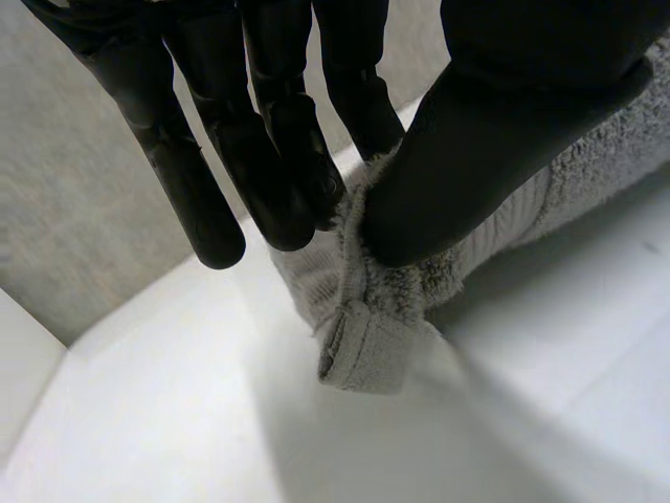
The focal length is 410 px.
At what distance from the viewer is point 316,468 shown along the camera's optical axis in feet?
0.619

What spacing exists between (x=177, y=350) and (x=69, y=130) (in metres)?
0.345

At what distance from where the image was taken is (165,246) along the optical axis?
0.595m

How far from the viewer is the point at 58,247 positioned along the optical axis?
548mm

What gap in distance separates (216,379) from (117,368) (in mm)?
178

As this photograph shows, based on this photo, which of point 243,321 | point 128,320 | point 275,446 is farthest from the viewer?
point 128,320

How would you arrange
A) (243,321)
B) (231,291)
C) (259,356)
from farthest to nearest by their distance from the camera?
(231,291), (243,321), (259,356)

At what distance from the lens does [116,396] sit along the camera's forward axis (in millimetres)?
363

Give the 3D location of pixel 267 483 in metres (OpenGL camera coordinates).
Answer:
(-0.033, -0.110, -0.196)

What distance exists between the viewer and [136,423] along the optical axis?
30.8 centimetres

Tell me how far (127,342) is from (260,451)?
1.030 feet

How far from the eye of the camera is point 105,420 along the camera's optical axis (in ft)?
1.103

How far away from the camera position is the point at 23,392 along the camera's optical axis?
0.434m

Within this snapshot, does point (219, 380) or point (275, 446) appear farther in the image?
point (219, 380)

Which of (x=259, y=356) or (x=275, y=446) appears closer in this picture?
(x=275, y=446)

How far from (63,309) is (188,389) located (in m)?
0.373

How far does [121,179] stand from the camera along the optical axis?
0.554 metres

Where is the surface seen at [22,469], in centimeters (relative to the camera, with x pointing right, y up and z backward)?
(-25.7, -17.7, -33.5)

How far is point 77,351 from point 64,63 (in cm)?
36.1

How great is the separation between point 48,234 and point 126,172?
0.423ft

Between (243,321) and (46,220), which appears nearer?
(243,321)

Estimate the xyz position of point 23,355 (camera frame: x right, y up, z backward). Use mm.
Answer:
(-363, -117, -473)

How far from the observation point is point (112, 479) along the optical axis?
0.263 meters
